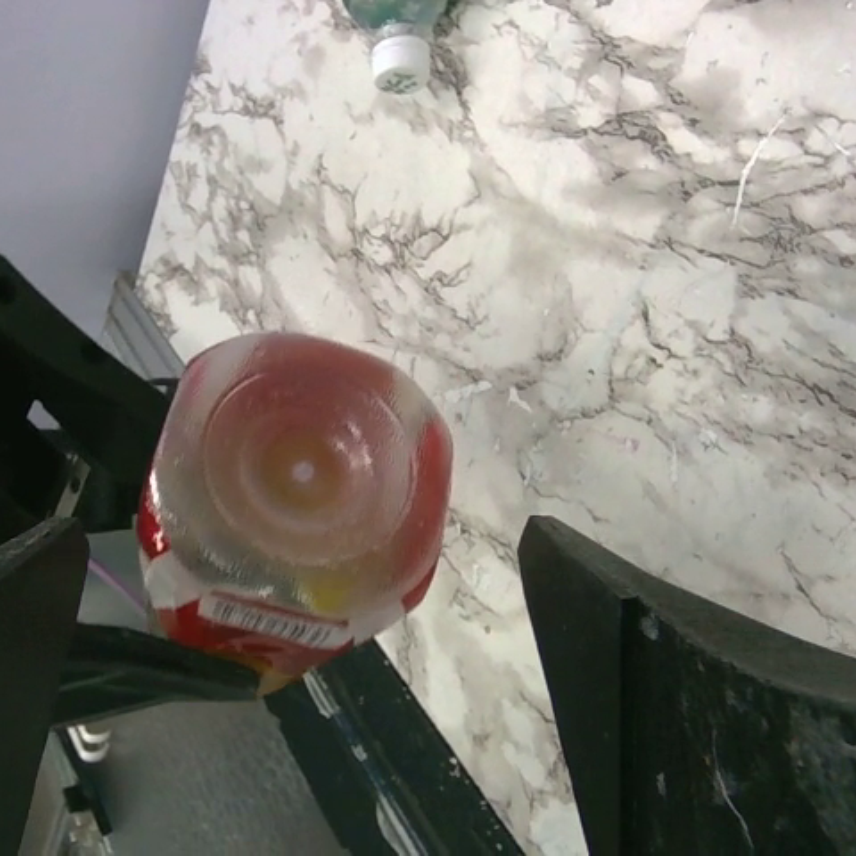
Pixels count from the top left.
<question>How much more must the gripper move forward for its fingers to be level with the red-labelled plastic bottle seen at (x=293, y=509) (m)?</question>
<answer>0.011 m.</answer>
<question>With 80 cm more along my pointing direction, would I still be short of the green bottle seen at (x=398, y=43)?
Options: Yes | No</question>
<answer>No</answer>
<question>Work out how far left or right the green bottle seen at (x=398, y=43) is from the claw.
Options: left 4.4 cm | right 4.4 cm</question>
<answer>right 4.4 cm</answer>
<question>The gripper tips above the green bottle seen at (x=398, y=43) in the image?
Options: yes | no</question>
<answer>no</answer>
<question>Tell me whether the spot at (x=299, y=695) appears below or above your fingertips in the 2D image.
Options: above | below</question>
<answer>below</answer>
